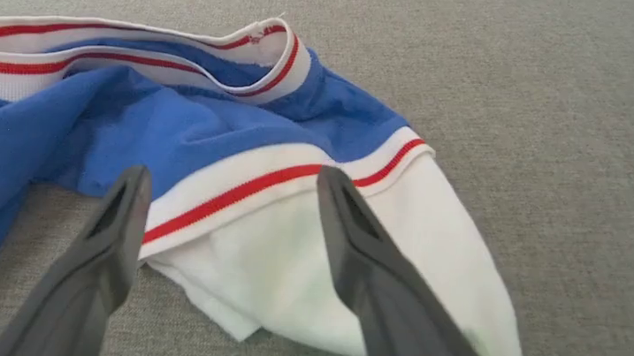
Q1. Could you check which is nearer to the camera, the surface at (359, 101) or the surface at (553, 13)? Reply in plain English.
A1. The surface at (359, 101), it seems.

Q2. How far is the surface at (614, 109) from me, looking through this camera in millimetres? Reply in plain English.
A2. 244 millimetres or so.

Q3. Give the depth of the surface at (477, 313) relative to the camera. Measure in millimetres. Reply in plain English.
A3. Around 148 millimetres.

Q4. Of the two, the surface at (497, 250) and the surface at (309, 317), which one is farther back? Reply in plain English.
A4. The surface at (497, 250) is more distant.

